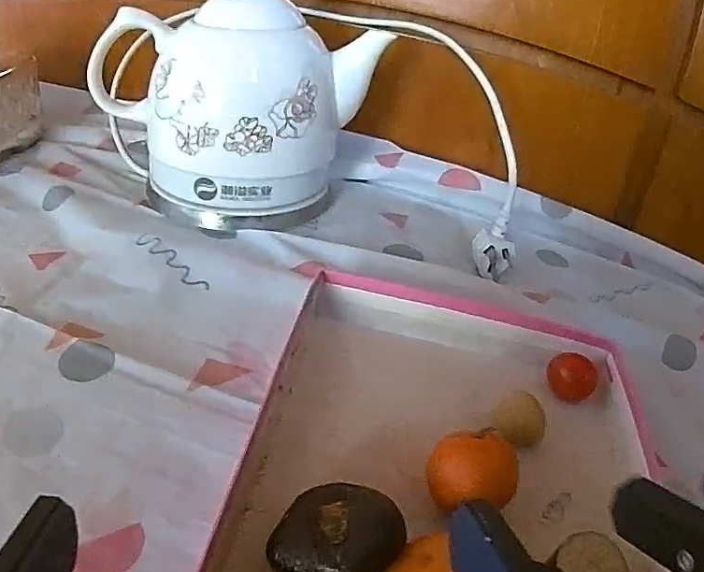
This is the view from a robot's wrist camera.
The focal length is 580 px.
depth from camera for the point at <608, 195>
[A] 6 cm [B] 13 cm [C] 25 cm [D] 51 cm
[D]

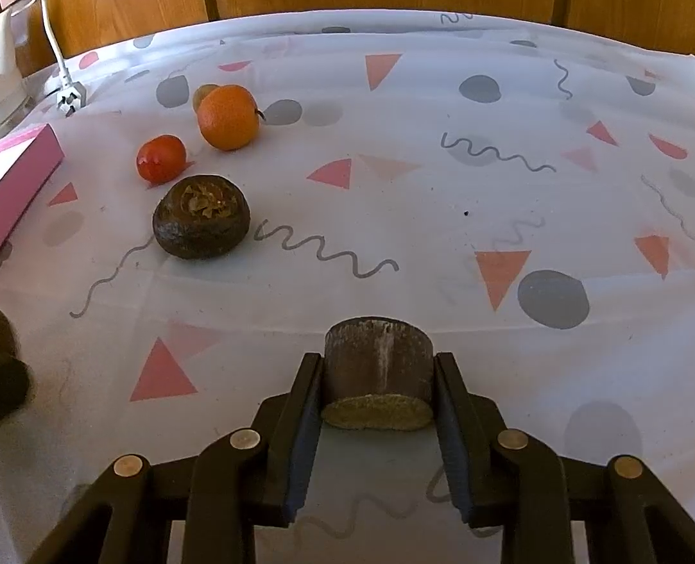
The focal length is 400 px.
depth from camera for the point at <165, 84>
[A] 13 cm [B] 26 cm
[B]

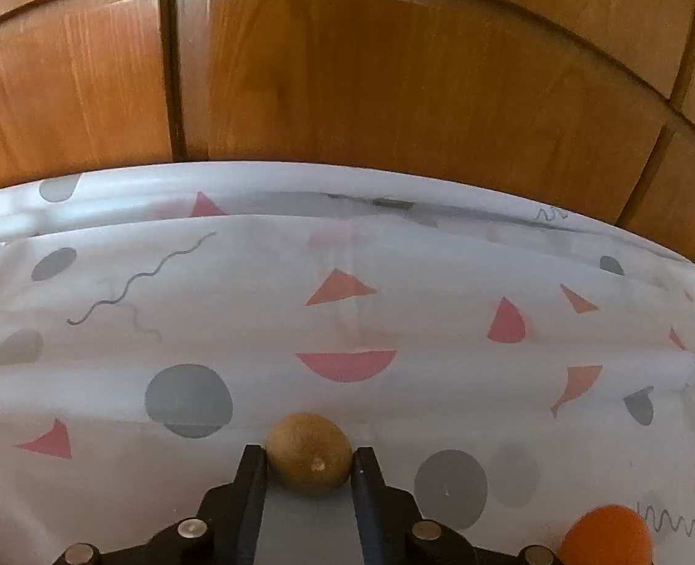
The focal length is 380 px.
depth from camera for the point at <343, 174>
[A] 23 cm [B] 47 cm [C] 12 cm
[A]

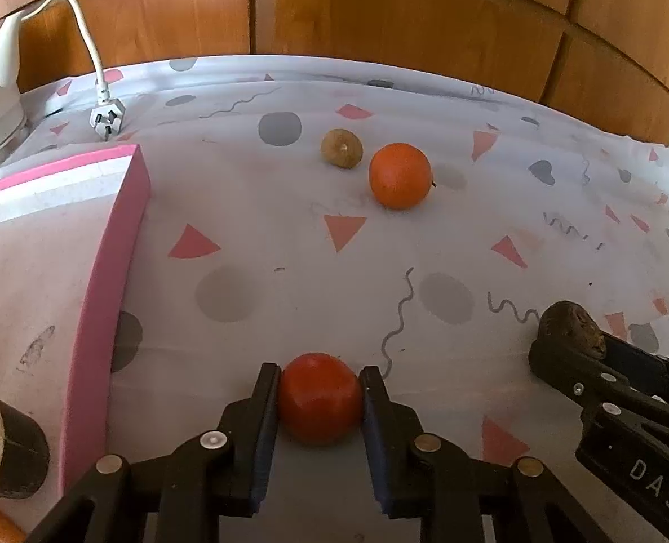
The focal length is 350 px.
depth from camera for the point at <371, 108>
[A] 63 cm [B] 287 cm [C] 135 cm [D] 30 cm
[D]

